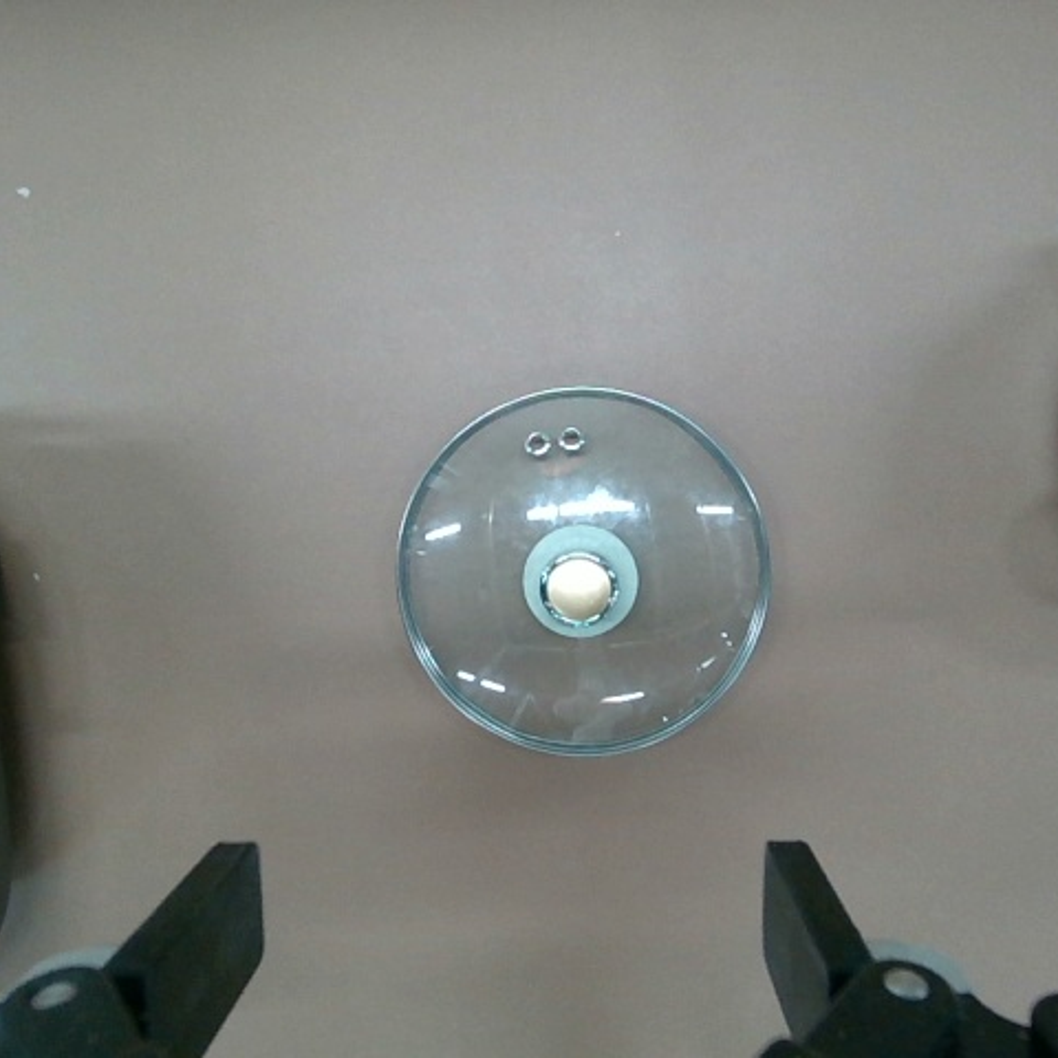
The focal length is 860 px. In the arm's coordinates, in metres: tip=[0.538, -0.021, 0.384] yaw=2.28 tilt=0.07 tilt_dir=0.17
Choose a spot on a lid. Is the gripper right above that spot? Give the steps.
Lid: pixel (585, 541)
Where the gripper would land: (571, 563)
Error right in the picture ≈ 0.008 m
Error up in the picture ≈ 0.009 m
Picture right, in the arm's axes = (cos(yaw), sin(yaw)) = (cos(2.28), sin(2.28)) = (-0.651, 0.759)
Picture up, in the arm's axes = (-sin(yaw), cos(yaw)) = (-0.759, -0.651)
Move = error right · picture right + error up · picture up = 0.008 · (-0.651, 0.759) + 0.009 · (-0.759, -0.651) = (-0.012, 0.000) m
Target = tip + move = (0.538, -0.021) + (-0.012, 0.000) = (0.526, -0.021) m
Length of the move = √((-0.012)² + 0.000²) = 0.012 m
Lined up (within 0.02 m)? 0.012 < 0.02, so yes
